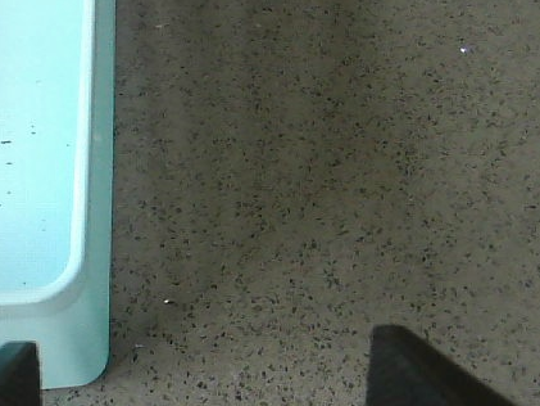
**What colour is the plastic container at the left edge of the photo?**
Light blue-green

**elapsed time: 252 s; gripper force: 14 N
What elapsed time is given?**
252 s

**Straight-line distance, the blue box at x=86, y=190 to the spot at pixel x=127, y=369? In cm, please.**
approximately 10.4 centimeters

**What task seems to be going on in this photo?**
No clear task is visible; the gripper is just above a speckled surface beside a plastic container.

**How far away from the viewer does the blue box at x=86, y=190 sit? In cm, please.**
approximately 19.6 centimeters

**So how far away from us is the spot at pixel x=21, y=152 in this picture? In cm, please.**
approximately 32.9 centimeters

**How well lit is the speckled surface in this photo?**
It is rather dimly lit, though its dark speckles can still be made out.

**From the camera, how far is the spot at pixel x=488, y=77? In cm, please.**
approximately 37.5 centimeters

